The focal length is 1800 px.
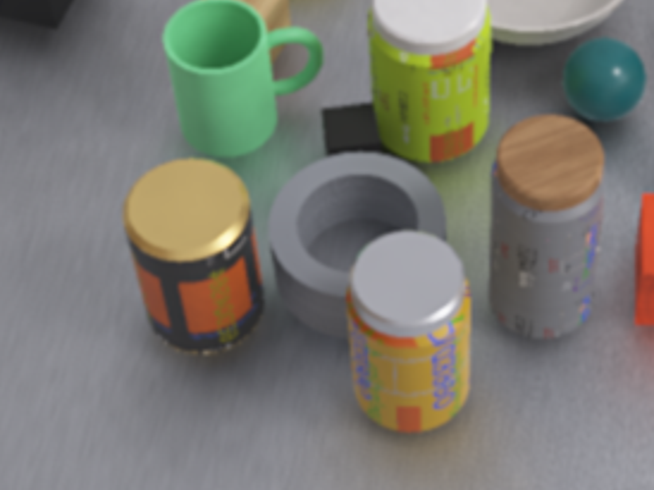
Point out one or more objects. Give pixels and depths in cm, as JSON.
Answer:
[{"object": "block", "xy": [352, 130], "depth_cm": 118.3}]

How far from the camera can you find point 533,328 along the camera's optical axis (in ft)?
3.634

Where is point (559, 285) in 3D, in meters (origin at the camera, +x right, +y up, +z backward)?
(0.139, -0.024, -1.068)

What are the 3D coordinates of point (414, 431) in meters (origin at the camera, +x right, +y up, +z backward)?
(0.052, -0.112, -1.083)

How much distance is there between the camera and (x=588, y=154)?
3.334ft

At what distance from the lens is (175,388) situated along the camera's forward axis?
111.9cm

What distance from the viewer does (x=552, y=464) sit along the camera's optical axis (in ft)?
3.515

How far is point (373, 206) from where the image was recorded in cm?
117.2

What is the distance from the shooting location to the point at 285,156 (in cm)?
121.8

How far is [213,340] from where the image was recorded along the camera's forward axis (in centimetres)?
111.6

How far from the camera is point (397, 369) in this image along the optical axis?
1.026m
